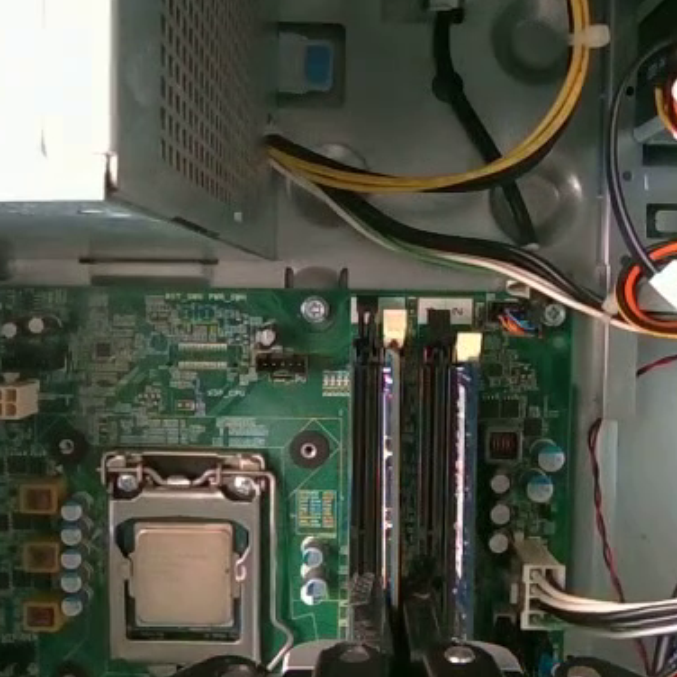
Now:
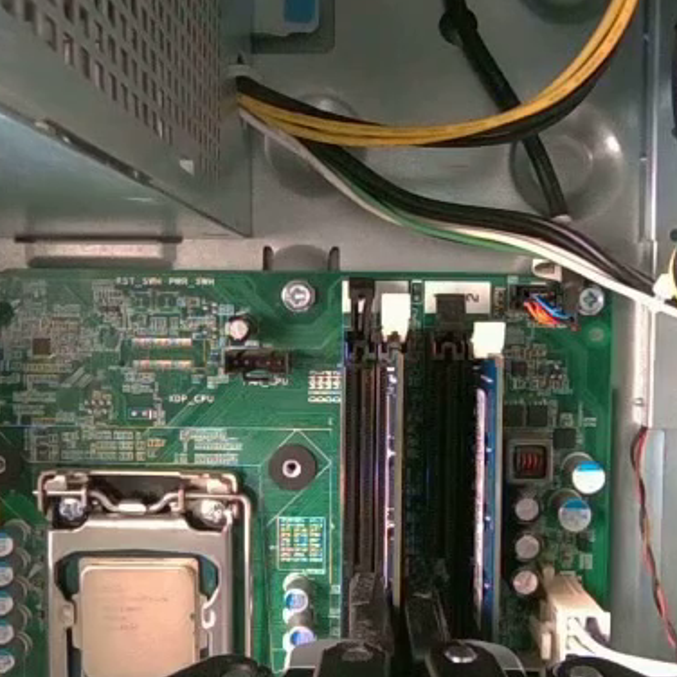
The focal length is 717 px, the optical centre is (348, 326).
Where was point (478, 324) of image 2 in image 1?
[460, 334]
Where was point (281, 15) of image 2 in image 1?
[301, 77]
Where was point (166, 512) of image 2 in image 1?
[206, 485]
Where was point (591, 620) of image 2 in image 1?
[549, 571]
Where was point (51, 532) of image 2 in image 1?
[112, 501]
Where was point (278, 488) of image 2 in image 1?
[297, 467]
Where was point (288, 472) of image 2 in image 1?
[306, 454]
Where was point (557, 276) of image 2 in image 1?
[526, 294]
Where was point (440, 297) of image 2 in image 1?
[431, 312]
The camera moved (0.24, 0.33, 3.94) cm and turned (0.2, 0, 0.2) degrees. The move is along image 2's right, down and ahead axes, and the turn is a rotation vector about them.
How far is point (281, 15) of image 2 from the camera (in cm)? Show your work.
Same point in image 1: (301, 77)
Lens distortion: small
With the camera's turn undone = (301, 77) rotated by (-0.2, 0, -0.2) degrees = (300, 80)
Parallax in y = 80 - 15 = 65 px
Pixels from centre = 80 - 326 = -246 px
Depth = (focal length · move down - pixels from centre · move ahead) / parallax = (717 · 0.33 - (-246) · 3.94) / 65 = (236.61 - (-969.24)) / 65 = 1205.85 / 65 = 18.6 cm
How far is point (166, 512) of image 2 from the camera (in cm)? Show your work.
Same point in image 1: (206, 485)
Lens distortion: small
With the camera's turn undone = (206, 485) rotated by (-0.2, 0, -0.2) degrees = (206, 488)
Parallax in x = 206 - 166 = 40 px
Pixels from centre = 206 - 348 = -142 px
Depth = (focal length · move right - pixels from centre · move ahead) / parallax = (717 · 0.24 - (-142) · 3.94) / 40 = (172.08 - (-559.48)) / 40 = 731.56 / 40 = 18.3 cm
